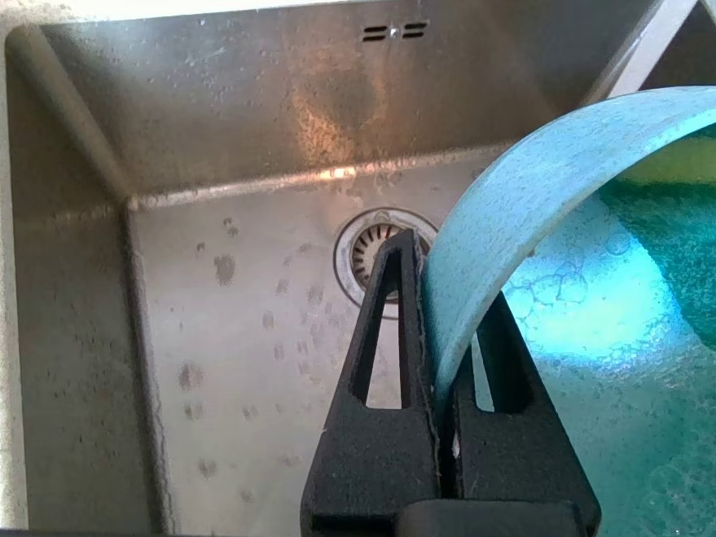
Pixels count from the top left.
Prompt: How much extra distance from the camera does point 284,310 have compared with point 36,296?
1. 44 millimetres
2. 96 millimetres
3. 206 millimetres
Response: 3.

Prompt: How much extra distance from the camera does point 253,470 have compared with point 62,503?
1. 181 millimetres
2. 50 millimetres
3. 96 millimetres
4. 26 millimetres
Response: 1.

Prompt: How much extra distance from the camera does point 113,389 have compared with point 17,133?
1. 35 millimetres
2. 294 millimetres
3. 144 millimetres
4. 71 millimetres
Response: 4.

